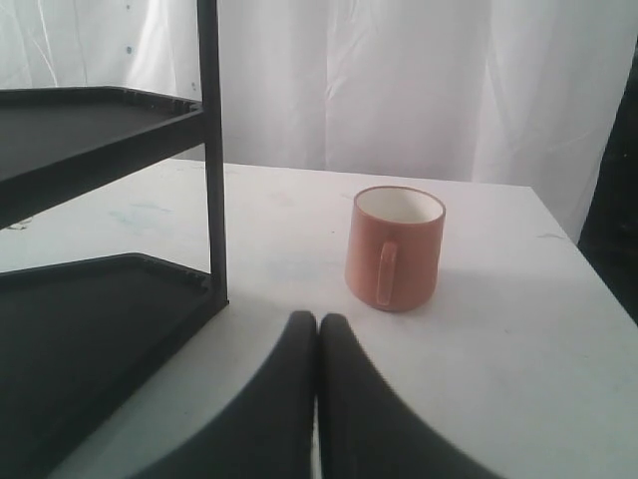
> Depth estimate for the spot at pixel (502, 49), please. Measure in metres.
0.729 metres
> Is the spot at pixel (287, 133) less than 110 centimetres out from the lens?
yes
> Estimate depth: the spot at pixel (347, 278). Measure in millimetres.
469 millimetres
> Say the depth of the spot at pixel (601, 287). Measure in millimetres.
497 millimetres
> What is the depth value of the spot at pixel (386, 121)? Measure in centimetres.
79.4 centimetres
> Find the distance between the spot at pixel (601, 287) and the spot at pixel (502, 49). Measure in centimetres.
39.5 centimetres
